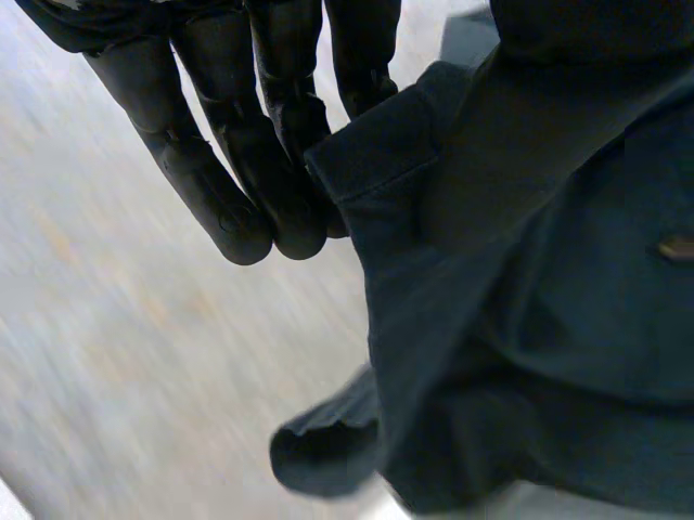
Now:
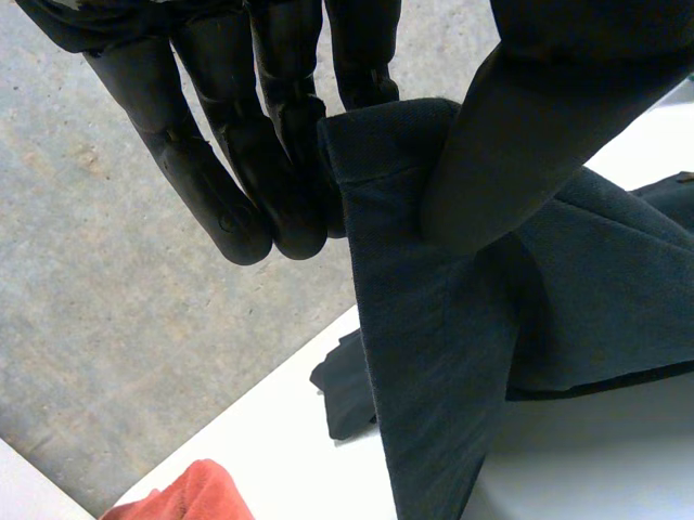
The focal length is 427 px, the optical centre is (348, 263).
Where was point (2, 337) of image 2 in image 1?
[107, 480]
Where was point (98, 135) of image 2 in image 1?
[204, 277]
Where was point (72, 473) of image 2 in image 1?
out of view
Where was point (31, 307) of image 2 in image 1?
[135, 448]
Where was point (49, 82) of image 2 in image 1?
[164, 232]
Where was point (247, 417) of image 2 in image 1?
out of view
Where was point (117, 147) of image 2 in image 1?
[221, 286]
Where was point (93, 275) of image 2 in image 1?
[194, 413]
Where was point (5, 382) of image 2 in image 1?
out of view
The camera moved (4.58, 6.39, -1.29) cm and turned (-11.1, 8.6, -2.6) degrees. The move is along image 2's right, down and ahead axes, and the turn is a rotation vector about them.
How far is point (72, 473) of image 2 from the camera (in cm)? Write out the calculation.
Match in image 1: out of view, so can't triangulate
Estimated depth ≈ 60.2 cm
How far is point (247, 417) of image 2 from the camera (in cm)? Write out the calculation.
Match in image 1: out of view, so can't triangulate
Estimated depth ≈ 57.5 cm
